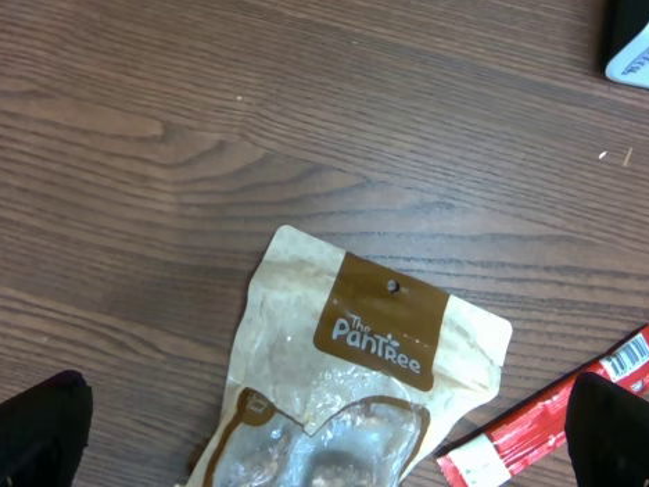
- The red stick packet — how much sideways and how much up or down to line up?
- The sideways and vertical offset from the gripper's axis to the red stick packet is 5 in right and 6 in down.
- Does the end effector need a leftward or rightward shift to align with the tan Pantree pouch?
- To grasp the tan Pantree pouch, the jaws have to slide right.
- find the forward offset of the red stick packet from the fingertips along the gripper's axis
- The approach-axis offset between the TCP and the red stick packet is 5 in.
